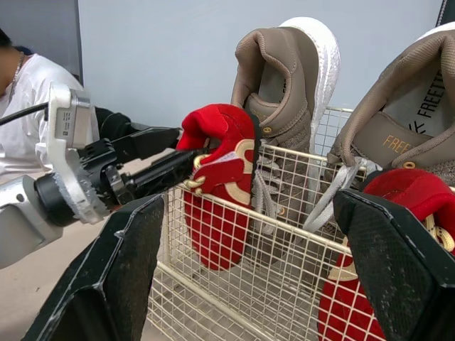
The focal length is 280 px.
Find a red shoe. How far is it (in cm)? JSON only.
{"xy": [223, 174], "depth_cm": 23.1}
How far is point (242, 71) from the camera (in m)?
0.276
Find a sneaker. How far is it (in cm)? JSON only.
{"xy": [286, 78], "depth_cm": 25.6}
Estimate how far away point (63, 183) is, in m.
0.196
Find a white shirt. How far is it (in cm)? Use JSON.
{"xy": [19, 153], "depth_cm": 89.0}
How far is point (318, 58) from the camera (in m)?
0.258
